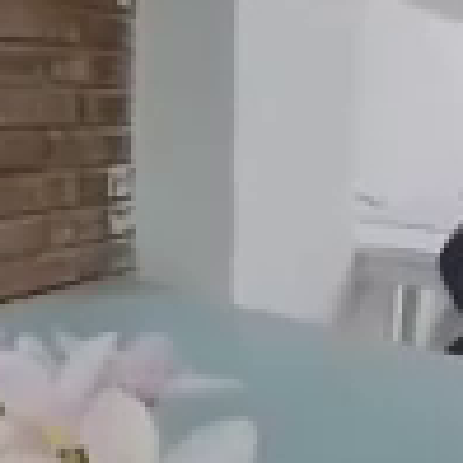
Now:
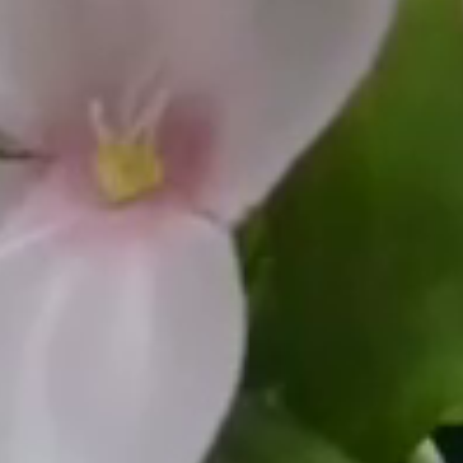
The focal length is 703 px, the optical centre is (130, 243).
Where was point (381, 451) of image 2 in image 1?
moved
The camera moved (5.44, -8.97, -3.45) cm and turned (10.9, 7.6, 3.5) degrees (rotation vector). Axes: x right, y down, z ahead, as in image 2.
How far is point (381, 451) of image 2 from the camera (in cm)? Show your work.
In image 1: it moved, so can't triangulate
Estimated depth ≈ 9.4 cm
